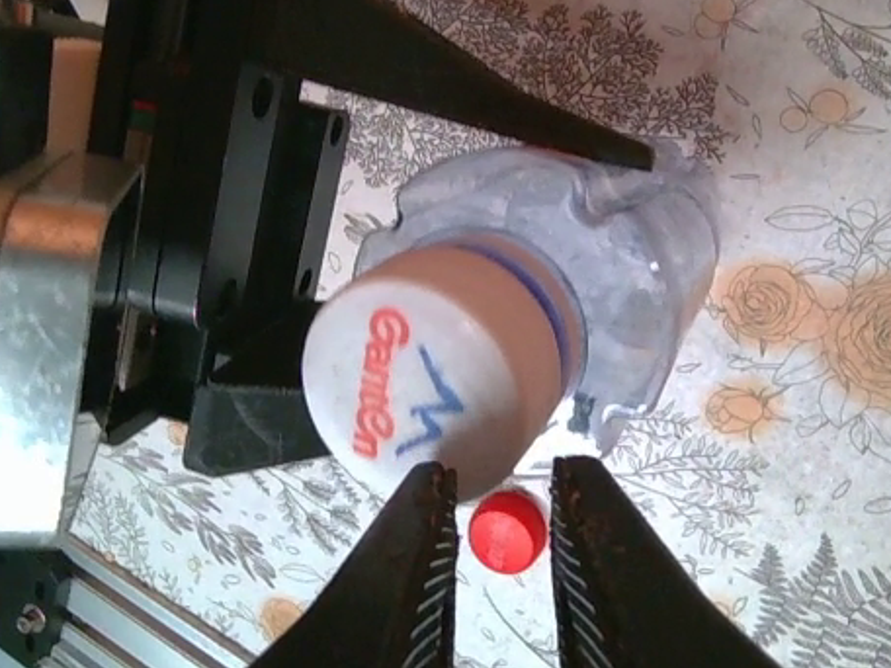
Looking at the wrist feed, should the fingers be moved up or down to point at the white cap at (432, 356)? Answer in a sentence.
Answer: Nudge it up.
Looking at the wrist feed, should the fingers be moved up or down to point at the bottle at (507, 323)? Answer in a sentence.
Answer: Nudge it up.
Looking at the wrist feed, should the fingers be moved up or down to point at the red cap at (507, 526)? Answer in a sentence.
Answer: Nudge it down.
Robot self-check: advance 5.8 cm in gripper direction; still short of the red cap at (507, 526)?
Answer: yes
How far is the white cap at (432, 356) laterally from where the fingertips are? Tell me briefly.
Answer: Best guess: 1.0 cm left.
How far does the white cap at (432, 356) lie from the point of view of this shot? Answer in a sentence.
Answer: I'd say 10.3 cm.
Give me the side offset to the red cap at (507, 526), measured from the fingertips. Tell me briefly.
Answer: Estimate: 0.4 cm right.
